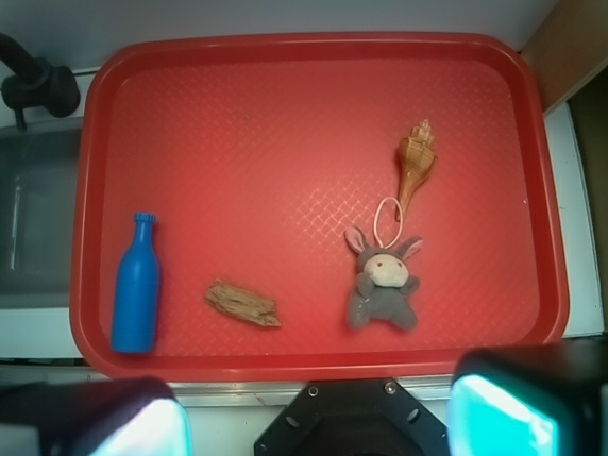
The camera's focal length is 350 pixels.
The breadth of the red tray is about 16.8 inches.
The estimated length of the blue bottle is 4.5 inches.
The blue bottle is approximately 1.3 inches in width.
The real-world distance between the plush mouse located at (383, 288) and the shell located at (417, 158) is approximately 4.7 inches.
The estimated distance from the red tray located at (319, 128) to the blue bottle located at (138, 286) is 8.1 inches.
